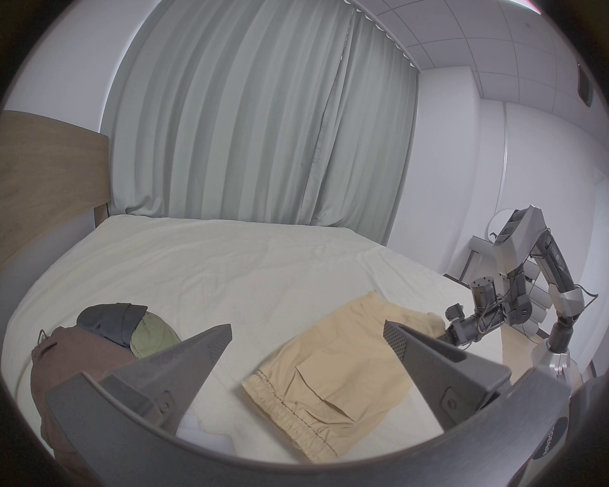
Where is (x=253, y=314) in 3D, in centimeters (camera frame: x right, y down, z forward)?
(-11.7, 16.3, 35.2)

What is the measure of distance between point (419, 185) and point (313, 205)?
146.4cm

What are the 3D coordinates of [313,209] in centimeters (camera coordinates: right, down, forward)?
(7.7, -29.5, 139.6)

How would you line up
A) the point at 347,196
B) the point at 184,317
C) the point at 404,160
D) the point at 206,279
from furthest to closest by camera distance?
the point at 404,160, the point at 347,196, the point at 206,279, the point at 184,317

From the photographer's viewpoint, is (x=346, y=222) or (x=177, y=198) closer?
(x=177, y=198)

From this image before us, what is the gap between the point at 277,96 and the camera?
892mm

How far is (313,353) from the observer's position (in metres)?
0.28

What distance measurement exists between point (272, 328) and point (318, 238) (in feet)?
2.64

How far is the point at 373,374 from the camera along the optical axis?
0.771 ft

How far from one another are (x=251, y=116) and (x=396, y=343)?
1258mm

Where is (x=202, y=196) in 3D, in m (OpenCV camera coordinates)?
(-0.647, -0.304, 0.928)

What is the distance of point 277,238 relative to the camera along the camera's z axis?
35.84 inches

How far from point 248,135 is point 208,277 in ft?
3.10

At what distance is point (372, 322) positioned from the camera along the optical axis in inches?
14.71

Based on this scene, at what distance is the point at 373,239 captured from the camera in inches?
78.86

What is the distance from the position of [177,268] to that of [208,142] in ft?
2.69

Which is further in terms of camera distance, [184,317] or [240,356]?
[184,317]

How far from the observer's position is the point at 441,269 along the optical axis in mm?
1766

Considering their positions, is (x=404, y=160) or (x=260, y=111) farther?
(x=404, y=160)

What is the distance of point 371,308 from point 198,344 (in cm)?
46.4

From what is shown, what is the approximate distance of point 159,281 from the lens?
0.35 m

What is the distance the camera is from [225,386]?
0.19 m

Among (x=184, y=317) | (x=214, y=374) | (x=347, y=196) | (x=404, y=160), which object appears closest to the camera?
(x=214, y=374)
